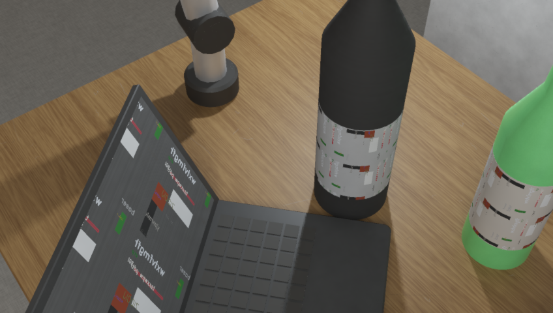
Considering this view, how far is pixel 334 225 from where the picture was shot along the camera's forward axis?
0.748 meters

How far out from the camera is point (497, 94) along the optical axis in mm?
896

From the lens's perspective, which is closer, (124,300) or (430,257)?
(124,300)

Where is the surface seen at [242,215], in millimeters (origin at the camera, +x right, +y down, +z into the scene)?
(-39, 68, 758)

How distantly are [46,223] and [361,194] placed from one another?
367mm

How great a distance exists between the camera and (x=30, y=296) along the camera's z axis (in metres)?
0.708

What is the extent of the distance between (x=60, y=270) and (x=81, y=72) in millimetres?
1841

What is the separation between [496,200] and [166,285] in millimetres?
337

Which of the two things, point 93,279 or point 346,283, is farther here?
point 346,283

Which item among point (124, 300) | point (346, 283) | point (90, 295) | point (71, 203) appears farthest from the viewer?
point (71, 203)

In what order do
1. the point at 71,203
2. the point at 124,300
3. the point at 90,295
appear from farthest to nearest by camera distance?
the point at 71,203, the point at 124,300, the point at 90,295

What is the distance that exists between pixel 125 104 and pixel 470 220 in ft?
1.256

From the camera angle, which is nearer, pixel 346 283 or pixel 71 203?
pixel 346 283

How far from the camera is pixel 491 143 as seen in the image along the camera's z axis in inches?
33.08

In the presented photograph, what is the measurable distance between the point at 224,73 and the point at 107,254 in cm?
36.2

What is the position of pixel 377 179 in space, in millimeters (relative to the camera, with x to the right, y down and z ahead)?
(111, 25, 718)

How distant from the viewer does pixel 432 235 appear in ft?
2.465

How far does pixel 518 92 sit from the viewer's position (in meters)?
1.297

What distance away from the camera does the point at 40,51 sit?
2.328 meters

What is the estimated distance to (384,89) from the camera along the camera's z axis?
608 millimetres

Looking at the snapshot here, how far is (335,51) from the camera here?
1.957ft

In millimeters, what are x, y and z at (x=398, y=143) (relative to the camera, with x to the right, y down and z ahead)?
(156, -17, 842)

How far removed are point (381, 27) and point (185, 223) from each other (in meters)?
0.292
